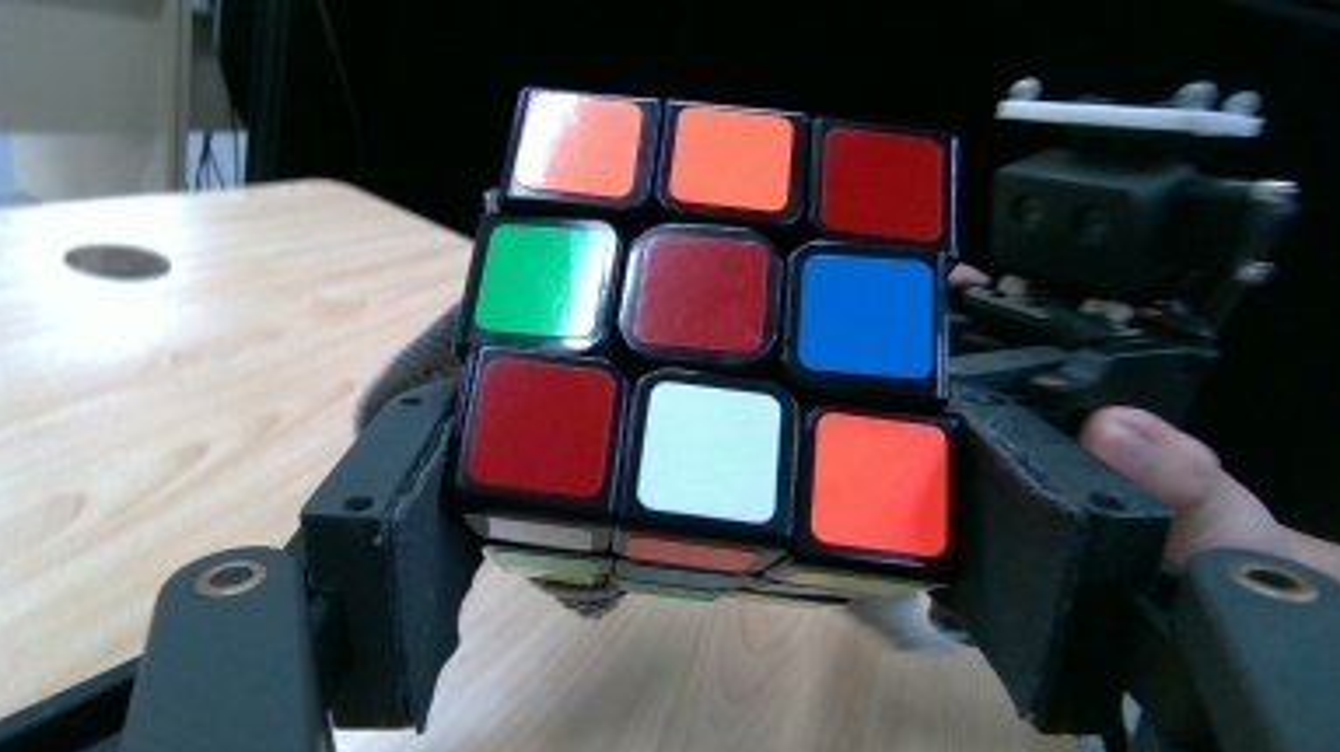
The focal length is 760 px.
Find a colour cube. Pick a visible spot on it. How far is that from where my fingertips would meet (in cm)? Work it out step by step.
Where the fingertips would meet: pixel (682, 432), depth: about 11.2 cm
Colour cube: pixel (704, 428), depth: about 8.8 cm
Ahead = object depth - fingertip depth = 8.8 - 11.2 = -2.4 cm
Right of the fingertips: about 0.1 cm
Down from the fingertips: about -0.1 cm
Distance = sqrt(ahead^2 + right^2 + down^2) = sqrt((-2.4)^2 + 0.1^2 + (-0.1)^2) = 2.4 cm
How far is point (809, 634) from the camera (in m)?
0.309
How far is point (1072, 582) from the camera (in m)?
0.066
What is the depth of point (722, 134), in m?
0.099
